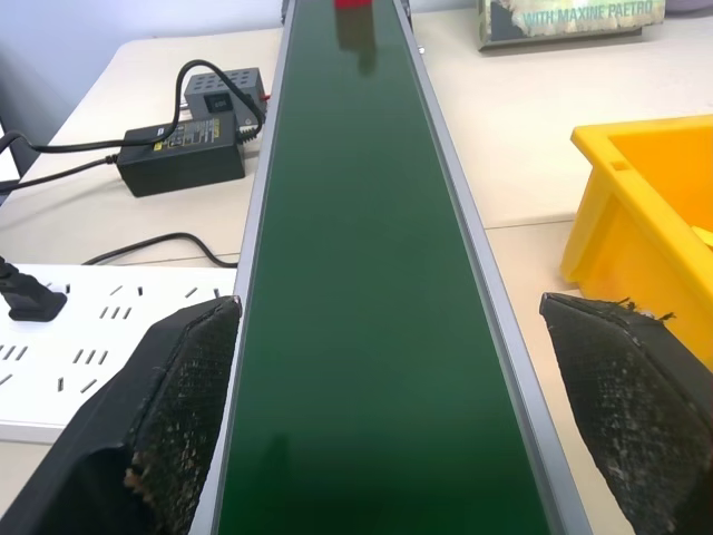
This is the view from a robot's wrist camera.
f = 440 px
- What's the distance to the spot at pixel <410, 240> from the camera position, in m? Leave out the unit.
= 0.171
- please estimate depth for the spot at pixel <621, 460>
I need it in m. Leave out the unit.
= 0.073
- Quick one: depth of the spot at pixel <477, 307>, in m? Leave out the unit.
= 0.147
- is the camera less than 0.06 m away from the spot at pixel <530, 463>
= no
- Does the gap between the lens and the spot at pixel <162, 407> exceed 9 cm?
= no
